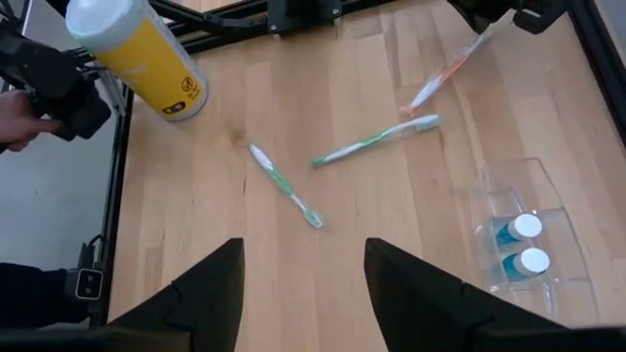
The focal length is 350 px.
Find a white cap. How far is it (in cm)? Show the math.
Location: (532, 261)
Edge pixels: (531, 247), (531, 275)
Size in pixels = 275 - 247 = 28 px
Physical size ≈ 2.5 cm
Distance = focal length × physical size / size in pixels = 350 × 2.5 / 28 = 31.2 cm
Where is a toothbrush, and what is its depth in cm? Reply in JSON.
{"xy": [312, 216], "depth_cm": 49.2}
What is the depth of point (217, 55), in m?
0.66
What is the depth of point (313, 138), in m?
0.54
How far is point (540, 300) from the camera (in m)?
0.39
